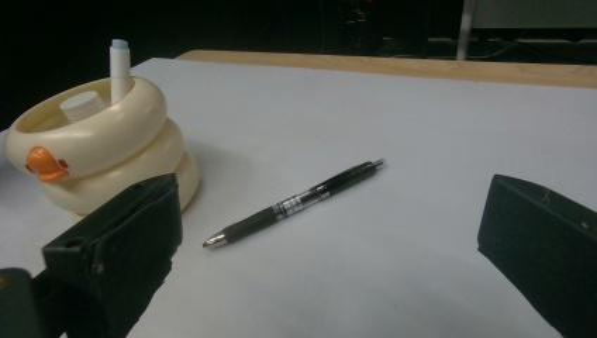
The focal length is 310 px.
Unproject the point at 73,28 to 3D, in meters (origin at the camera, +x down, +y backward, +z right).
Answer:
(-0.271, -0.589, -0.435)

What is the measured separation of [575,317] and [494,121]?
0.791 ft

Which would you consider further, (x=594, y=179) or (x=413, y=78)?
(x=413, y=78)

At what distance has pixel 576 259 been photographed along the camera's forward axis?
64 mm

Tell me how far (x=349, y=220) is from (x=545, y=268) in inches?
5.67

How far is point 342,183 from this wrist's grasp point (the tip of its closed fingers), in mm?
123

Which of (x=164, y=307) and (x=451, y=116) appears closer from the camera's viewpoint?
(x=164, y=307)

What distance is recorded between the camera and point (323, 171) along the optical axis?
258mm

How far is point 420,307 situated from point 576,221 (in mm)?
114

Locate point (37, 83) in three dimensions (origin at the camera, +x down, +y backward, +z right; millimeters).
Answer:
(-153, -548, -470)

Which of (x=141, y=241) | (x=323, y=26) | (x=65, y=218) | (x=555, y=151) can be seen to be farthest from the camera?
(x=323, y=26)

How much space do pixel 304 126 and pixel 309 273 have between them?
0.169 m

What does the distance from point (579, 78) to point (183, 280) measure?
17.03 inches

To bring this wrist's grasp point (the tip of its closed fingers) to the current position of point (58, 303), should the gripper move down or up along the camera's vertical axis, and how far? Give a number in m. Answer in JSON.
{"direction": "down", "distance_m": 0.017}

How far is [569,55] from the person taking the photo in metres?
1.469

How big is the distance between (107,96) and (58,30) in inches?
18.96

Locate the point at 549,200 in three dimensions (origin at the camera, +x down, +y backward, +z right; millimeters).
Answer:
(7, -71, 59)

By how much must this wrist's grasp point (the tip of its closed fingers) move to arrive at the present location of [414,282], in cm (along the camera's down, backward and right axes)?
(5.7, -5.8, 5.6)

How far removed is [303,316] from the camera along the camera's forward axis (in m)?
0.168

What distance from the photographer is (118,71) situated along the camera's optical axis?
219 mm

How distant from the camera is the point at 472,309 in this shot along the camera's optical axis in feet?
0.506

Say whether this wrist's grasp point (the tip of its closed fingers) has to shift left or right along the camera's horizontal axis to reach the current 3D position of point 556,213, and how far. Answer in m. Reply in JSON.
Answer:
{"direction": "right", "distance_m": 0.048}

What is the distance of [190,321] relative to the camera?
0.178 metres

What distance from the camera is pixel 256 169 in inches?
10.91

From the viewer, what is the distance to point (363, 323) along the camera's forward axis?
0.524ft

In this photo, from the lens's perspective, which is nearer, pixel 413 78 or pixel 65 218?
pixel 65 218

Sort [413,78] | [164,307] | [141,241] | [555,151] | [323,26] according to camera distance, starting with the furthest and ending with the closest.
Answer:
1. [323,26]
2. [413,78]
3. [555,151]
4. [164,307]
5. [141,241]
